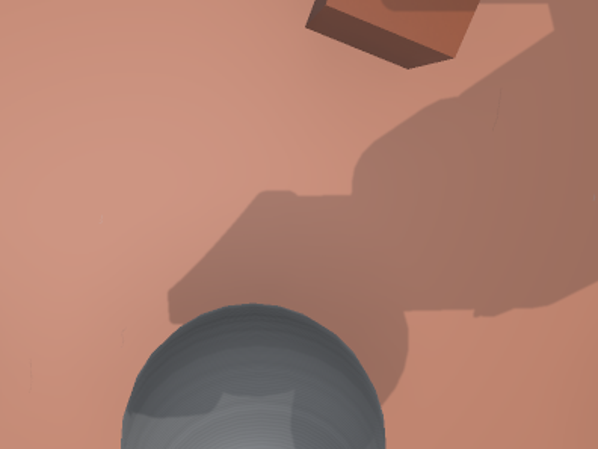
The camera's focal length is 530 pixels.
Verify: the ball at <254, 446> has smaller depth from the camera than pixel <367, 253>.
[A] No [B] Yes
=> B
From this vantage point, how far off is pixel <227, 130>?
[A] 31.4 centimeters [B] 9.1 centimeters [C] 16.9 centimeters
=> C
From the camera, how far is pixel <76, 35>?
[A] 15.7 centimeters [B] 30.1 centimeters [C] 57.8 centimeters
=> A
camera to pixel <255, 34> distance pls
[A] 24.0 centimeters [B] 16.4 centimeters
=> B
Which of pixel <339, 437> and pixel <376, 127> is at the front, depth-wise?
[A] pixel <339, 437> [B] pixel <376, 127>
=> A
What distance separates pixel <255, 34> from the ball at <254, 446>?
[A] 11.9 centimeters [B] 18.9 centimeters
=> A
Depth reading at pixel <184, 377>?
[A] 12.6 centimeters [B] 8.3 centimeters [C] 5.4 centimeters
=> A
